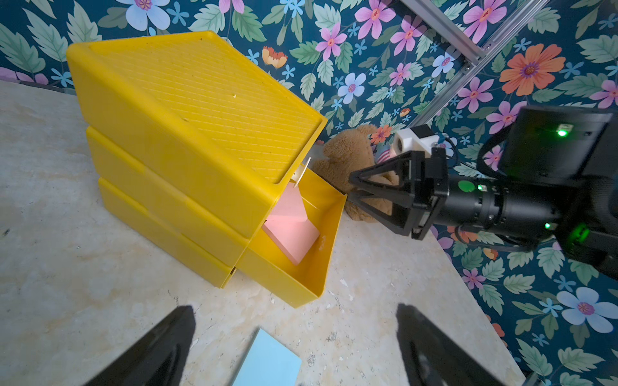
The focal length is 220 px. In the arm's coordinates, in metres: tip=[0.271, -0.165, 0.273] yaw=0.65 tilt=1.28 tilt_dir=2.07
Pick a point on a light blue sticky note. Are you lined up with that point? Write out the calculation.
Light blue sticky note: pixel (271, 365)
Spot straight below the gripper: (202, 382)
Error right in the picture ≈ 0.084 m
Error up in the picture ≈ 0.020 m
Picture right, in the arm's axes = (cos(yaw), sin(yaw)) = (cos(0.65), sin(0.65)) = (0.796, 0.605)
Picture up, in the arm's axes = (-sin(yaw), cos(yaw)) = (-0.605, 0.796)
Move = error right * picture right + error up * picture up = 0.084 * (0.796, 0.605) + 0.020 * (-0.605, 0.796) = (0.055, 0.067) m
Goal = tip + move = (0.271, -0.165) + (0.055, 0.067) = (0.326, -0.098) m
Length of the move = sqrt(0.055^2 + 0.067^2) = 0.087 m
Lined up (within 0.02 m)? 0.087 >= 0.02, so no
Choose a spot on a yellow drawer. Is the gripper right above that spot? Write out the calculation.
Yellow drawer: pixel (134, 215)
Spot straight below the gripper: (202, 382)
Error right in the picture ≈ -0.143 m
Error up in the picture ≈ 0.151 m
Picture right, in the arm's axes = (cos(yaw), sin(yaw)) = (cos(0.65), sin(0.65)) = (0.796, 0.605)
Picture up, in the arm's axes = (-sin(yaw), cos(yaw)) = (-0.605, 0.796)
Move = error right * picture right + error up * picture up = -0.143 * (0.796, 0.605) + 0.151 * (-0.605, 0.796) = (-0.205, 0.034) m
Goal = tip + move = (0.271, -0.165) + (-0.205, 0.034) = (0.066, -0.131) m
Length of the move = sqrt((-0.205)^2 + 0.034^2) = 0.208 m
Lined up (within 0.02 m)? 0.208 >= 0.02, so no
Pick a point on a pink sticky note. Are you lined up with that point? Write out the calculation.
Pink sticky note: pixel (293, 235)
Spot straight below the gripper: (202, 382)
Error right in the picture ≈ 0.071 m
Error up in the picture ≈ 0.163 m
Picture right, in the arm's axes = (cos(yaw), sin(yaw)) = (cos(0.65), sin(0.65)) = (0.796, 0.605)
Picture up, in the arm's axes = (-sin(yaw), cos(yaw)) = (-0.605, 0.796)
Move = error right * picture right + error up * picture up = 0.071 * (0.796, 0.605) + 0.163 * (-0.605, 0.796) = (-0.042, 0.173) m
Goal = tip + move = (0.271, -0.165) + (-0.042, 0.173) = (0.229, 0.008) m
Length of the move = sqrt((-0.042)^2 + 0.173^2) = 0.178 m
Lined up (within 0.02 m)? 0.178 >= 0.02, so no
